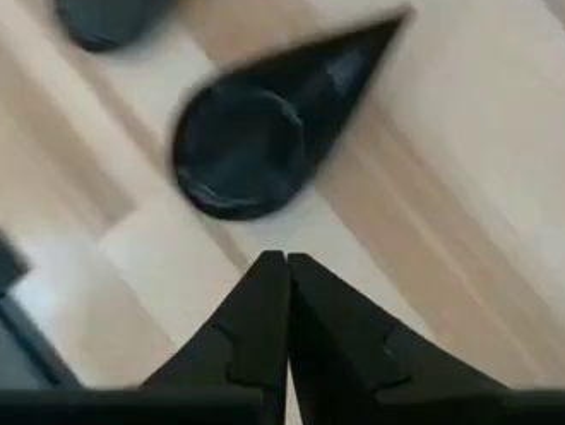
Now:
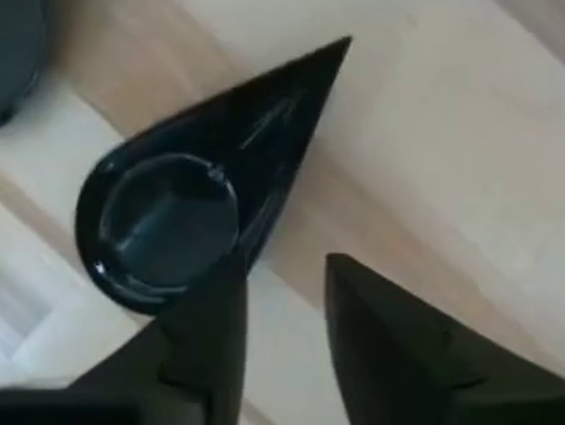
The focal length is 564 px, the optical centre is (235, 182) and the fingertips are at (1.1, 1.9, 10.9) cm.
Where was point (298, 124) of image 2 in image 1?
[354, 81]
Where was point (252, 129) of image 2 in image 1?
[321, 80]
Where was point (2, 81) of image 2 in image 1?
[133, 14]
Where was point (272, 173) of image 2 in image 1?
[331, 116]
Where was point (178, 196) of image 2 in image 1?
[256, 126]
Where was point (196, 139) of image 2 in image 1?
[275, 83]
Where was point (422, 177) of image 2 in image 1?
[456, 135]
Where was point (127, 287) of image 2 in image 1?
[201, 192]
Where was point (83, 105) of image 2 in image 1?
[191, 42]
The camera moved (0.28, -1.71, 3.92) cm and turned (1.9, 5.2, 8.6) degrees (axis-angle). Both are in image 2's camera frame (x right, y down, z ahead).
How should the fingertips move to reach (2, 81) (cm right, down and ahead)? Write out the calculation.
Match in image 1: (133, 14)
Lens distortion: small
Without the rotation = (133, 14) rotated by (-1.9, -5.2, -8.6) degrees = (57, 52)
Parallax in x = 57 - 2 = 55 px
Pixels from centre = 57 - 235 = -178 px
Depth = (focal length * move right - pixels from centre * move ahead) / parallax = (564 * 0.28 - (-178) * 3.92) / 55 = (157.92 - (-697.76)) / 55 = 855.68 / 55 = 15.6 cm
Right of the camera = (x - centre x) * depth / focal length = (2 - 235) * 15.6 / 564 = -6.4 cm
Down from the camera = (y - centre y) * depth / focal length = (81 - 182) * 15.6 / 564 = -2.8 cm
Offset = (right, down, depth) - fingertips = (-6.4, -2.8, 15.6) - (1.1, 1.9, 10.9) = (-7.5, -4.7, 4.7) cm
Would the fingertips close on that exact spot? no
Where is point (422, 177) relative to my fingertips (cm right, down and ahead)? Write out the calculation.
Match in image 1: (456, 135)
Lens distortion: small
Without the rotation = (456, 135) rotated by (-1.9, -5.2, -8.6) degrees = (391, 127)
Parallax in y = 127 - 177 = -50 px
Pixels from centre = 127 - 182 = -55 px
Depth = (focal length * move down - pixels from centre * move ahead) / parallax = (564 * (-1.71) - (-55) * 3.92) / (-50) = (-964.44 - (-215.6)) / (-50) = -748.84 / (-50) = 15.0 cm
Right of the camera = (x - centre x) * depth / focal length = (422 - 235) * 15.0 / 564 = 5.0 cm
Down from the camera = (y - centre y) * depth / focal length = (177 - 182) * 15.0 / 564 = -0.1 cm
Offset = (right, down, depth) - fingertips = (5.0, -0.1, 15.0) - (1.1, 1.9, 10.9) = (3.9, -2.0, 4.1) cm
Would the fingertips close on that exact spot? no
